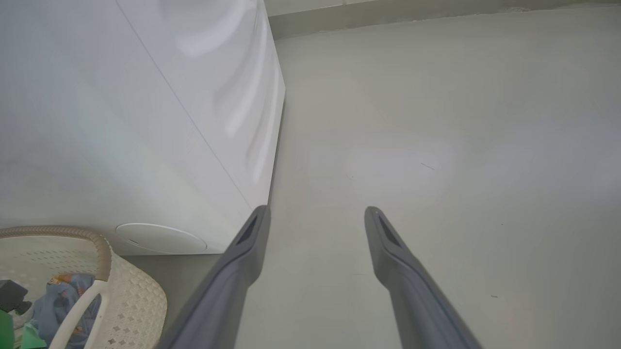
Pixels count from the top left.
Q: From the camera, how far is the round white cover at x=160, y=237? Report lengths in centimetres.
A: 30.3 centimetres
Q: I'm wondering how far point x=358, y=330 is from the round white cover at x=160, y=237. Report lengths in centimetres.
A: 26.8 centimetres
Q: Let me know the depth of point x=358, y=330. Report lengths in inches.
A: 10.5 inches
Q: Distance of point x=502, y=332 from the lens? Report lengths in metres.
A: 0.252 metres
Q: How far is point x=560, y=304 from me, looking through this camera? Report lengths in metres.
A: 0.251 metres
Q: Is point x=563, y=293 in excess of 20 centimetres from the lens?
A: yes
